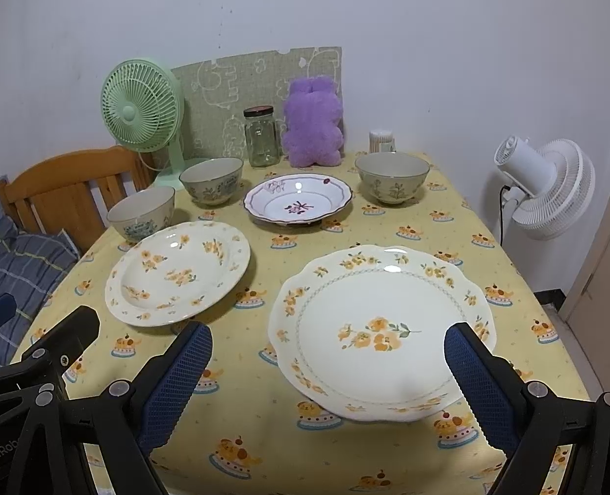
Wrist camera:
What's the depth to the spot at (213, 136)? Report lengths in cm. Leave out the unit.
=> 76.0
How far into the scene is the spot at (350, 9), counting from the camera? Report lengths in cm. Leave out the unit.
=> 54.8
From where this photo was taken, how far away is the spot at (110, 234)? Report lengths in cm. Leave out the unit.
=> 51.1
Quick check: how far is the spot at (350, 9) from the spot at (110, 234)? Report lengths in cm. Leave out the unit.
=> 73.0
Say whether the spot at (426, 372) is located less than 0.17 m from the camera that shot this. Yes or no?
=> no
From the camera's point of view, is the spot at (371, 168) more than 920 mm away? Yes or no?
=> no
